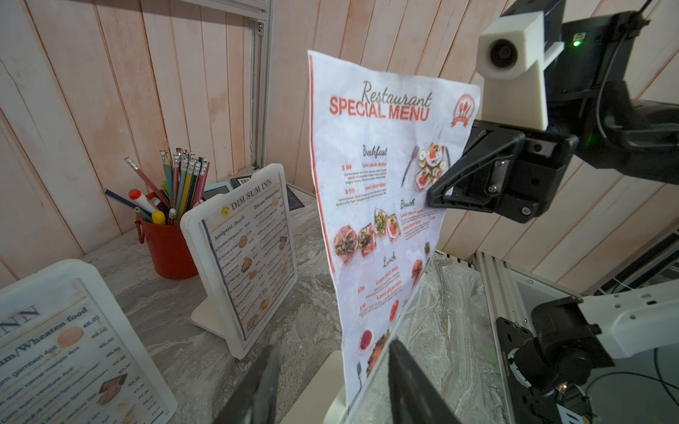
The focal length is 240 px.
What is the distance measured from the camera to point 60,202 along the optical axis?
1.202ft

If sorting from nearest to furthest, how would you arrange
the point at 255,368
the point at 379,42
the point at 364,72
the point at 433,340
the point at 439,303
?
the point at 255,368, the point at 364,72, the point at 433,340, the point at 439,303, the point at 379,42

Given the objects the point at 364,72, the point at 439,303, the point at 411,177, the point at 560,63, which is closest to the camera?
the point at 364,72

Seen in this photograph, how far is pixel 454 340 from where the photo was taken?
439mm

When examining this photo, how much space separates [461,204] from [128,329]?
0.30 m

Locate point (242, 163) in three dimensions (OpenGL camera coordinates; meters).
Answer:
(-0.282, 0.157, -0.737)

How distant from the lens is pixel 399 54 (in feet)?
1.77

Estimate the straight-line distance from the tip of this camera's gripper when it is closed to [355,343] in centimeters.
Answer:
7.1

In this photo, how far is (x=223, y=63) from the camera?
554 millimetres

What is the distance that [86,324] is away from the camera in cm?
17.6

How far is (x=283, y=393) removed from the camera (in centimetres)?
31.7

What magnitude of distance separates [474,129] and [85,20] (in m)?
0.52

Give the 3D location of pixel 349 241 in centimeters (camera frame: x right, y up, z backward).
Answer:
(0.9, -1.3, -13.7)

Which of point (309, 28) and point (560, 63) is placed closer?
point (560, 63)

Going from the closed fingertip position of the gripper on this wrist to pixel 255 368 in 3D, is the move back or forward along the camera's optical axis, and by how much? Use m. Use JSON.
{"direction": "back", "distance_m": 0.017}

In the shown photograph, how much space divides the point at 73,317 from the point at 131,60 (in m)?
0.41

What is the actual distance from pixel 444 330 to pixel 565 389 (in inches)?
8.22

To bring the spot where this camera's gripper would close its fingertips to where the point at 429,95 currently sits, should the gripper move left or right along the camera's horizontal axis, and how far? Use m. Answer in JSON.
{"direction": "right", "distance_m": 0.059}

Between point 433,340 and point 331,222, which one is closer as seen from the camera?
point 331,222

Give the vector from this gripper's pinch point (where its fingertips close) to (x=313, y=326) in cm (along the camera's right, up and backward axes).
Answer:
(-3.3, -12.1, -30.2)

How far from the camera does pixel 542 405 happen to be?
373 millimetres

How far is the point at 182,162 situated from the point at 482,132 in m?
0.37

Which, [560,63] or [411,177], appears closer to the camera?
[411,177]

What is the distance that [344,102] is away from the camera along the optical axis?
110 mm

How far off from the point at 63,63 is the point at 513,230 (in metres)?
0.92

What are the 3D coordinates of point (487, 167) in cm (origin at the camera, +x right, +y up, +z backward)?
(12.7, 3.8, -19.6)

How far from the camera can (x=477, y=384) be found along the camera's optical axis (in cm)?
38.5
